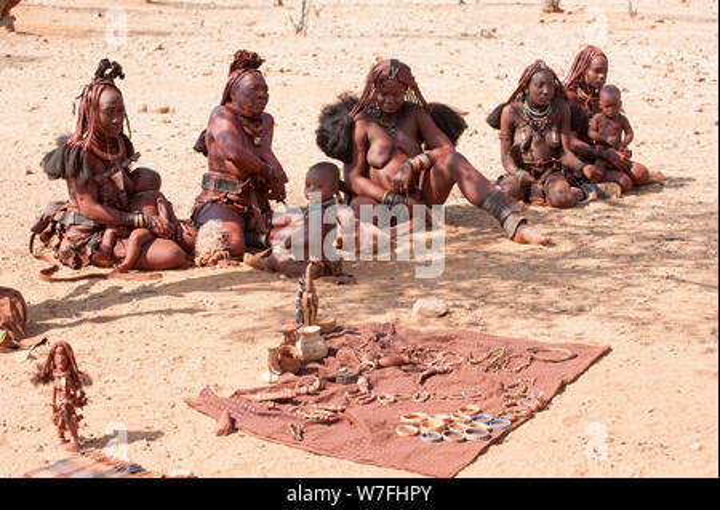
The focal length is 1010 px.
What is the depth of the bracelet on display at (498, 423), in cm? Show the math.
Opposite edges: (488, 424), (511, 422)
Real size ≈ 12.3 cm
Apparent size = sqrt((511 - 488)^2 + (424 - 422)^2) = 23 px
Depth = focal length * real size / apparent size = 1010 * 12.3 / 23 = 540.1 cm
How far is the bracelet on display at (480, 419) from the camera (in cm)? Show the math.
Opposite edges: (473, 415), (492, 419)
Real size ≈ 10.0 cm
Apparent size = sqrt((492 - 473)^2 + (419 - 415)^2) = 19 px
Depth = focal length * real size / apparent size = 1010 * 10.0 / 19 = 531.6 cm
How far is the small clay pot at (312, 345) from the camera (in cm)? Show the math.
Opposite edges: (311, 325), (311, 361)
Real size ≈ 21.8 cm
Apparent size = 361 - 325 = 36 px
Depth = focal length * real size / apparent size = 1010 * 21.8 / 36 = 611.6 cm
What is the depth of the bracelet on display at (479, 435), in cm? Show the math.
Opposite edges: (464, 435), (490, 435)
Real size ≈ 13.3 cm
Apparent size = 490 - 464 = 26 px
Depth = focal length * real size / apparent size = 1010 * 13.3 / 26 = 516.7 cm
